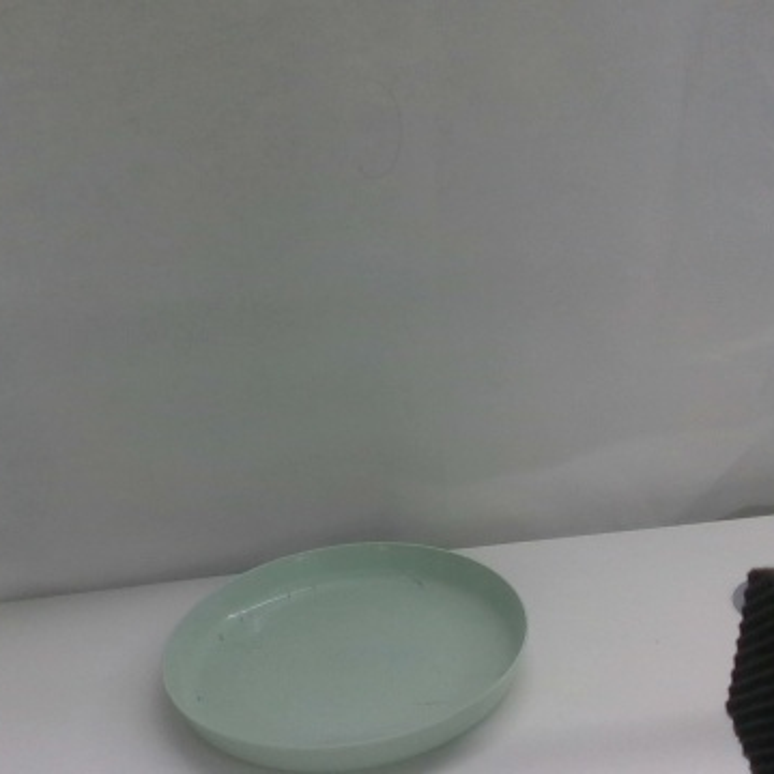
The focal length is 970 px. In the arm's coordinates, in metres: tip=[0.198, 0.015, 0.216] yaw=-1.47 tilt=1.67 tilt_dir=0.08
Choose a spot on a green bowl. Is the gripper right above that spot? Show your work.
Green bowl: at (345, 656)
Going straight down, the gripper lands: below the image
Gap right in the image: about -0.014 m
Gap up in the image: about 0.350 m
Image right, in the arm's axes = (cos(yaw), sin(yaw)) = (cos(-1.47), sin(-1.47)) = (0.101, -0.995)
Image up, in the arm's axes = (-sin(yaw), cos(yaw)) = (0.995, 0.101)
Move = gap right * image right + gap up * image up = -0.014 * (0.101, -0.995) + 0.350 * (0.995, 0.101) = (0.347, 0.049) m
Goal = tip + move = (0.198, 0.015) + (0.347, 0.049) = (0.545, 0.064) m
Distance to move = sqrt(0.347^2 + 0.049^2) = 0.350 m
Lined up (within 0.02 m)? 0.350 >= 0.02, so no
